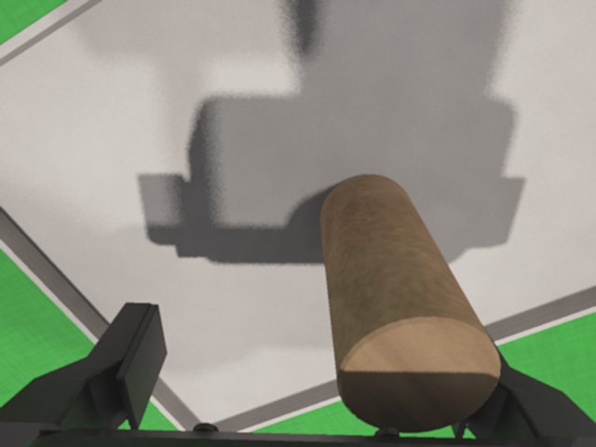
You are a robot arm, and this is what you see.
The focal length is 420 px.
Query: Work out how much the end effector should move sideways and vertically to point at the tray located at (250,153). [meters] Answer in JSON. Count right and down as positive.
Result: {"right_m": -0.017, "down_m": -0.043}
Query: Which way should you move, and how far in each direction, so you point directly at the cylinder located at (399,314) in meters? Answer in JSON. Positive means right and down.
Result: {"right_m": 0.020, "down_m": -0.036}
Query: In the end effector frame, what up/down move lines me up with the point at (505,12) in meters? Answer in JSON. Use signs: + is down.
Result: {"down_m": -0.086}
Query: From the tips of the fingers, how far forward along the approach axis is the point at (505,12) in meters? Answer in JSON.
Result: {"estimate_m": 0.044}
Query: Hey, is the hand aimed at the point at (385,58) to within about 0.04m? Answer in JSON.
Result: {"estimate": false}
Query: Can you tell me the distance from the gripper's fingers to the point at (139,214) in meters? Answer in JSON.
Result: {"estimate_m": 0.075}
